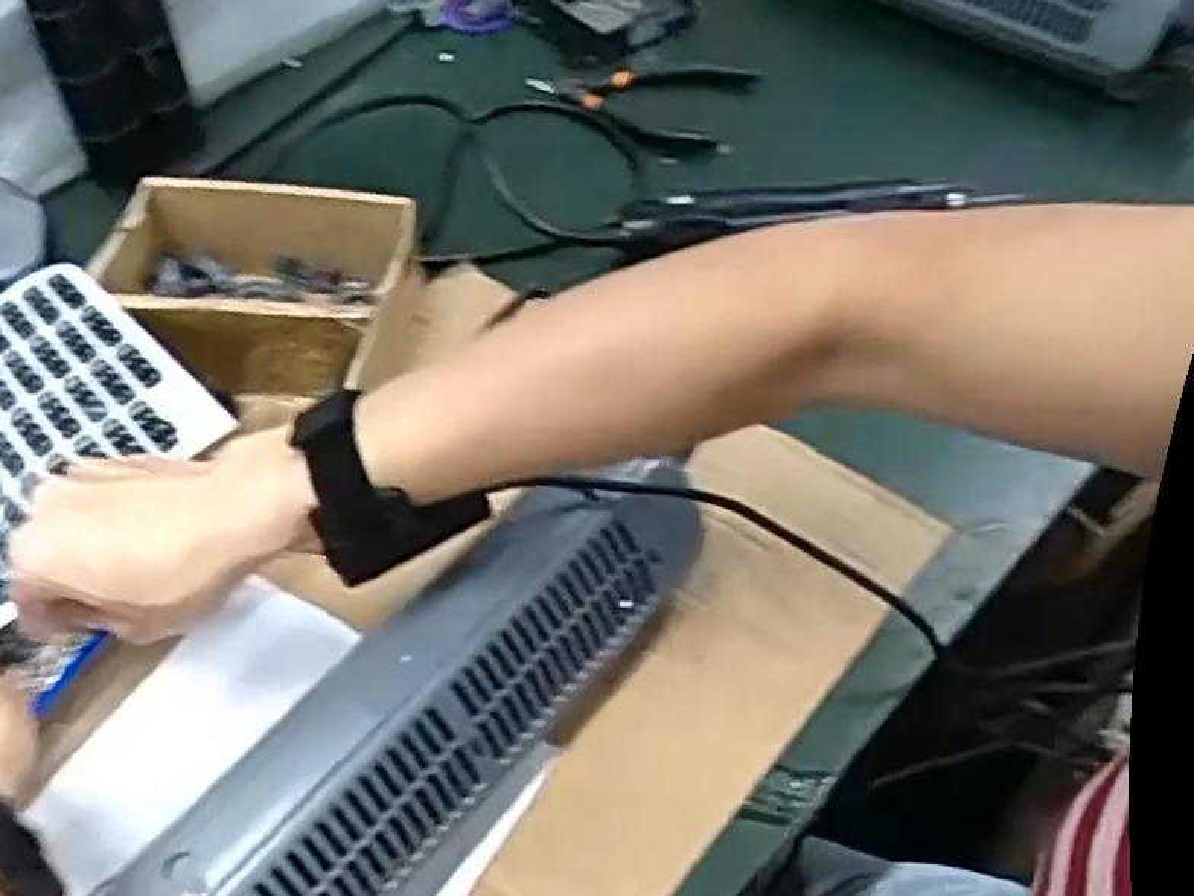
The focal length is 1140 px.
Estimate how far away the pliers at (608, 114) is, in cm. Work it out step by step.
Edges: (528, 89), (760, 79)
Physical size across the view ~ 17.3 cm
Apparent size = sqrt((760 - 528)**2 + (89 - 79)**2) = 232 px
Distance from the camera = focal length * physical size / apparent size = 1140 * 17.3 / 232 = 85.0 cm
